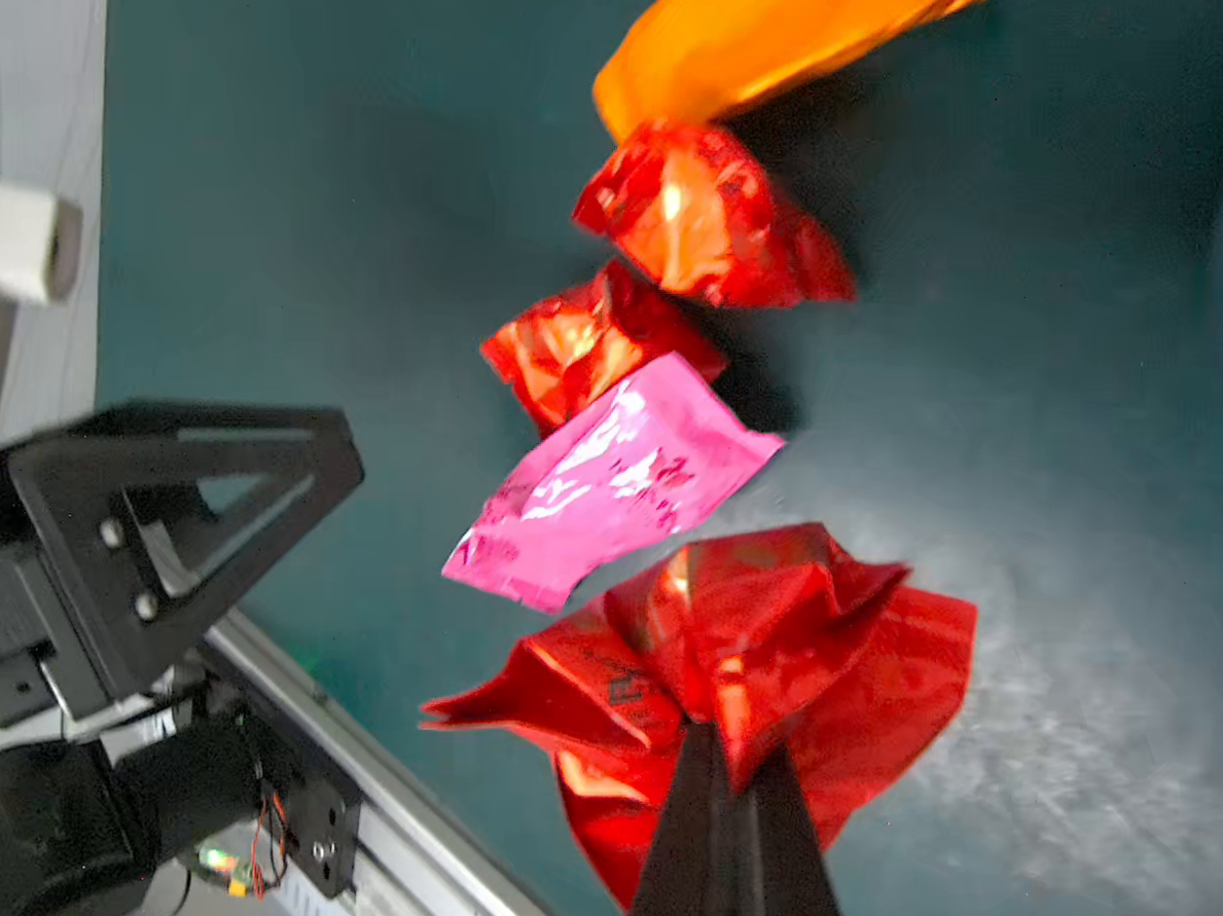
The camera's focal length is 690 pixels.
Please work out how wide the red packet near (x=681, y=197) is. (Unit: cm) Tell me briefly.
The red packet near (x=681, y=197) has a width of 4.5 centimeters.
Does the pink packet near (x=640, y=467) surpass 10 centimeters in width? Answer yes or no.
No
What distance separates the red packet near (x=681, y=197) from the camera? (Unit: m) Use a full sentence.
The distance between the lens and the red packet near (x=681, y=197) is 0.211 meters.
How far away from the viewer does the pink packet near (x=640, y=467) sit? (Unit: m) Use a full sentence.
Relative to the camera, the pink packet near (x=640, y=467) sits at a depth of 0.233 meters.
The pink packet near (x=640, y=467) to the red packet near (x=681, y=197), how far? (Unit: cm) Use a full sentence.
The vector from the pink packet near (x=640, y=467) to the red packet near (x=681, y=197) has a length of 8.3 centimeters.
